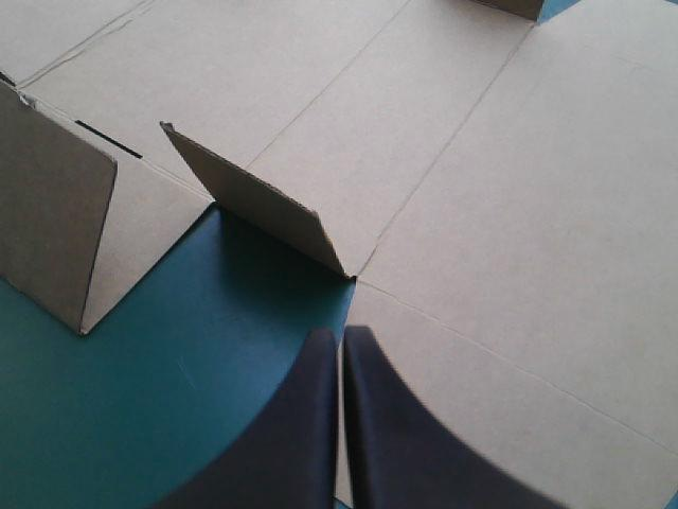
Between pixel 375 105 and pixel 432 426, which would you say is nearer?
pixel 432 426

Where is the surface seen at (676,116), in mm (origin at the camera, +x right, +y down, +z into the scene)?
(242, -80, 375)

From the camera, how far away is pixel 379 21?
1.406ft

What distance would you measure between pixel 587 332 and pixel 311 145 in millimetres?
203

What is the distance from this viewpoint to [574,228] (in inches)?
12.63

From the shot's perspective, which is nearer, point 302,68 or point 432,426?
point 432,426

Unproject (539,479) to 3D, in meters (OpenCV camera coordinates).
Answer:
(0.098, 0.120, 0.252)

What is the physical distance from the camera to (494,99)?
0.380 metres

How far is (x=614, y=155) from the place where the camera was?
35.2 cm

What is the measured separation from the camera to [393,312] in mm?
294

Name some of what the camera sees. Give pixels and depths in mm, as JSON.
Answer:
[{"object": "upright wall", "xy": [48, 223], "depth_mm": 314}]

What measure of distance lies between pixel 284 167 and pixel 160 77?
0.130 meters

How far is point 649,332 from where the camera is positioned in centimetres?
28.6

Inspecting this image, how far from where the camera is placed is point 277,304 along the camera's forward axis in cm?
30.6

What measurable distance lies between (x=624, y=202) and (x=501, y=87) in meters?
0.119

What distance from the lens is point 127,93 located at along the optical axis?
387 millimetres

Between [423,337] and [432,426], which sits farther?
[423,337]

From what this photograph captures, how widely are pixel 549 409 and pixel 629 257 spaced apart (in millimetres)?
110
